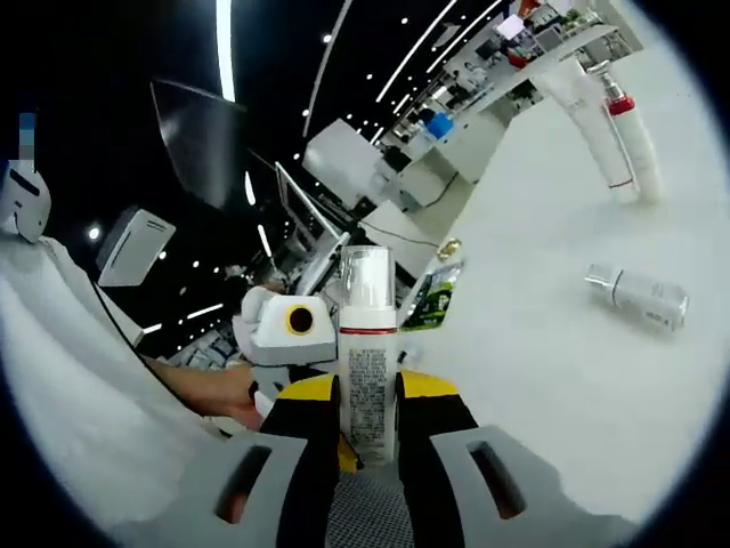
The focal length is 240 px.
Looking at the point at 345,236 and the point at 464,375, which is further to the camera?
the point at 345,236

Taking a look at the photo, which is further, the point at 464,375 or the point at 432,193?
the point at 432,193

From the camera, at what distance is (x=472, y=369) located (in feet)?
0.818

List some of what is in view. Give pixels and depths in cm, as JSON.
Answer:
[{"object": "pump bottle", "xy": [367, 360], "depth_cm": 10.0}]

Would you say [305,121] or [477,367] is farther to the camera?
[305,121]

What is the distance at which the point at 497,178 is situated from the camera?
54.6 centimetres

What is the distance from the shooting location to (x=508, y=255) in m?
0.334

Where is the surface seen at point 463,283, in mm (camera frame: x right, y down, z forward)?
(165, 24, 390)

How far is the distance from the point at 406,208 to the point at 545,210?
429.0 cm

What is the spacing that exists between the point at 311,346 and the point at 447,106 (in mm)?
6060

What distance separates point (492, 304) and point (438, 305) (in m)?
0.115

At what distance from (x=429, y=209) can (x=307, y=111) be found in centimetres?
269.3

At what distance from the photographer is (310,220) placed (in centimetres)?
62.7

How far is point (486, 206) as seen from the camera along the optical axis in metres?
0.506

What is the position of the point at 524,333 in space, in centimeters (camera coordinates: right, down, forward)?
(17.4, 7.2, 22.0)

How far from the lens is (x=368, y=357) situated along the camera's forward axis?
10.0 centimetres

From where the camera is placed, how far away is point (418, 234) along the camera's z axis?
85.38 inches

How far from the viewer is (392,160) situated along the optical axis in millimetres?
3572
